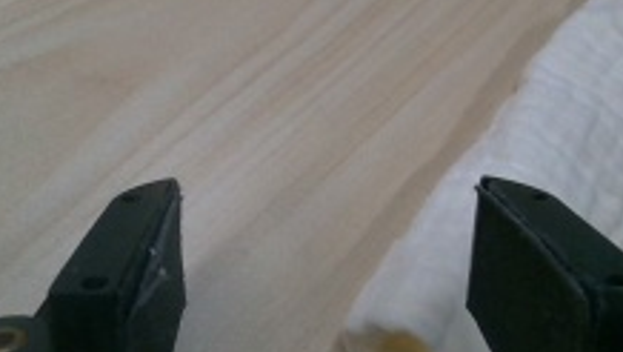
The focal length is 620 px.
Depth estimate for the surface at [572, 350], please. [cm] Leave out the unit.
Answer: 7.3
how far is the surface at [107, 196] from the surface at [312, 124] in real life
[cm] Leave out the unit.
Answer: 5.6
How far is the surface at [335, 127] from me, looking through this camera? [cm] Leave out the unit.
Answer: 16.4
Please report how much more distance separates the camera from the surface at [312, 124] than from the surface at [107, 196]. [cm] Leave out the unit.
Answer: 2.8
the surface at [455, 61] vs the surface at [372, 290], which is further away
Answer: surface at [455, 61]
